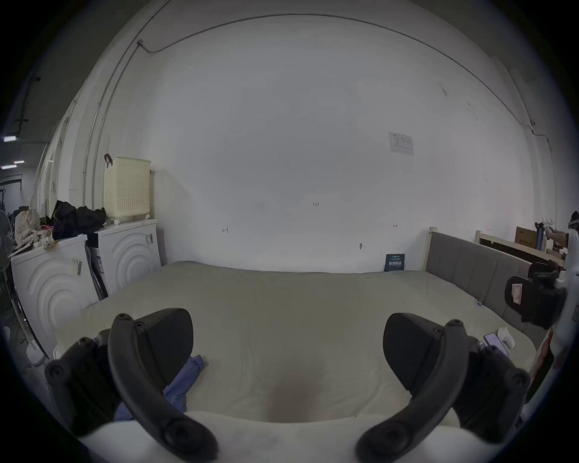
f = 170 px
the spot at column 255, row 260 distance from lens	47.2 inches.
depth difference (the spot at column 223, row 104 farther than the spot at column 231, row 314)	15.6 inches.
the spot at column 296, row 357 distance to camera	16.9 inches.
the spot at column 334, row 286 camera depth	36.3 inches.
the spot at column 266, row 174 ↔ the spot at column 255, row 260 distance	23.9 inches.
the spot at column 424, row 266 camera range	42.0 inches.
